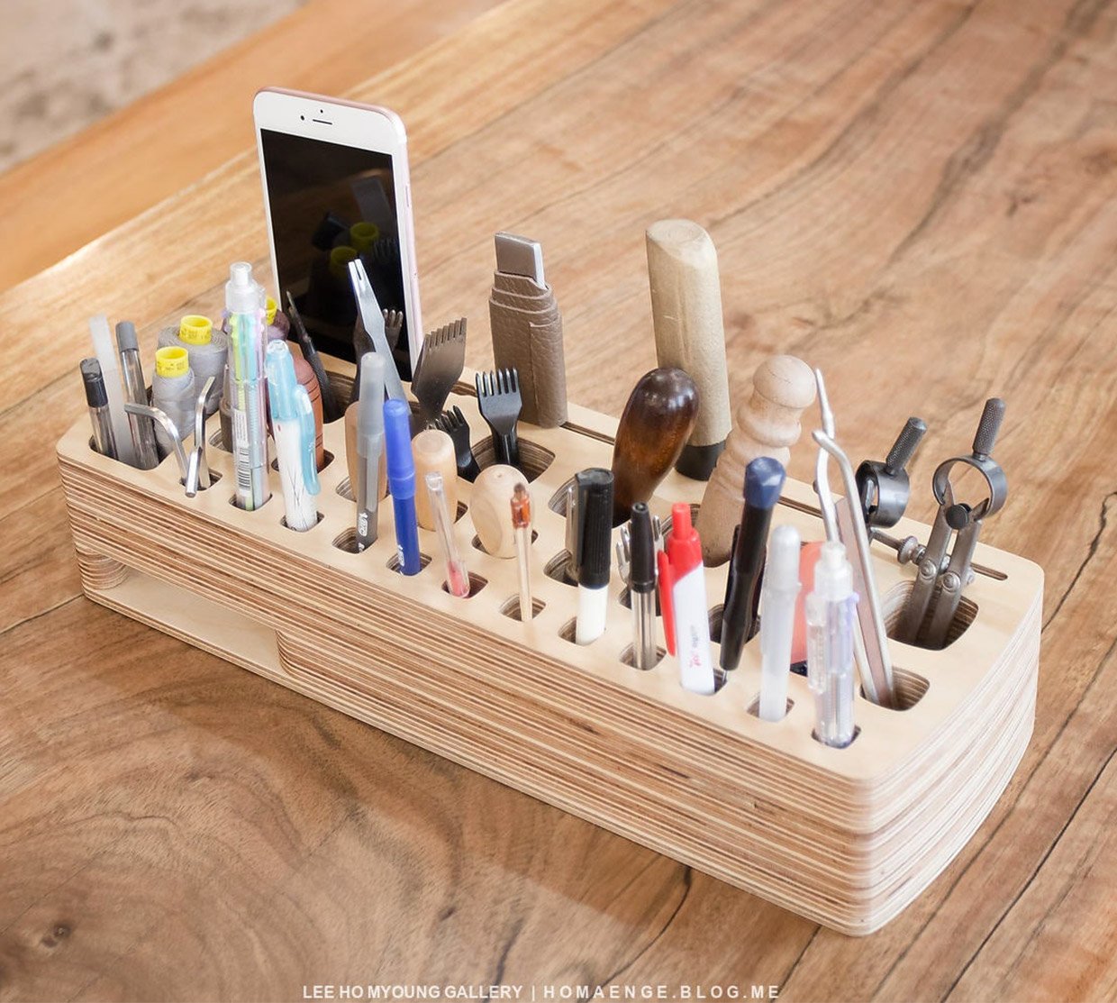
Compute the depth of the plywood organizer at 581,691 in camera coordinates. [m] 0.87 m
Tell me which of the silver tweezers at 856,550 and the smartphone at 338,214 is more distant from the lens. the smartphone
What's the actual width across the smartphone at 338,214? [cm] 6 cm
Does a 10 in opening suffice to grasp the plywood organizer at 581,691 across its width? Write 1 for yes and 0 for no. 1
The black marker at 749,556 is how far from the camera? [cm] 84 cm
